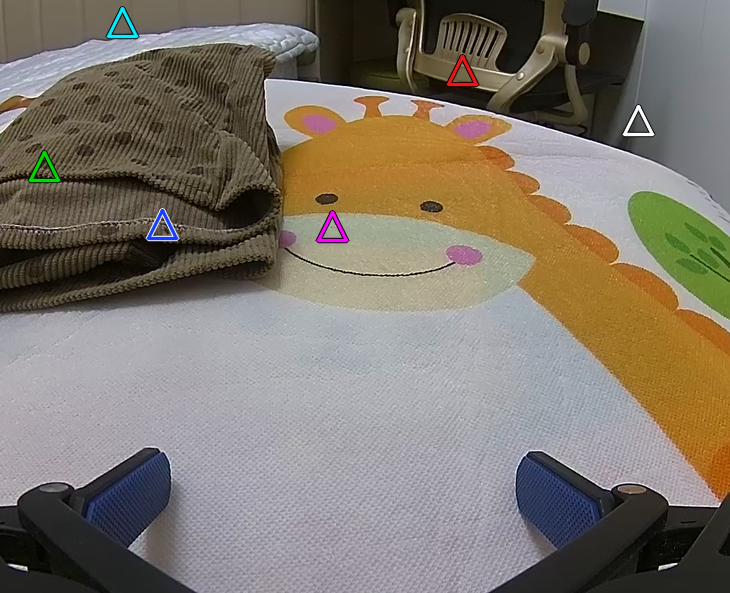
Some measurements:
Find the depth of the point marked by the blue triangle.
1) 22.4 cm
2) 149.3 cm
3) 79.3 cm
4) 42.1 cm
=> 1)
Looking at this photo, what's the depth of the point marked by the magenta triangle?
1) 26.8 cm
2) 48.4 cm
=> 1)
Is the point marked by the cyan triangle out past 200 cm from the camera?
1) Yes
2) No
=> 2)
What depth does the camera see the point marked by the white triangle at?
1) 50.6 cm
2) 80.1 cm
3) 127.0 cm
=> 3)
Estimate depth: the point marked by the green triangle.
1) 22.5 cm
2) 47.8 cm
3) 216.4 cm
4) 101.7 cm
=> 1)
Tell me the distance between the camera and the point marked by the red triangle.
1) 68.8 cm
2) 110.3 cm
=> 2)
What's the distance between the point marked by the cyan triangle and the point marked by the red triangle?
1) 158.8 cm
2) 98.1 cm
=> 2)
